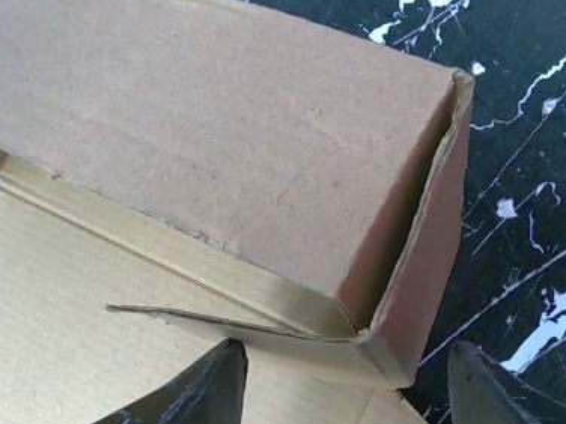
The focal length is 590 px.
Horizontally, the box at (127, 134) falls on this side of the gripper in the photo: left
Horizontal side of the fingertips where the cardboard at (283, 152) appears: left
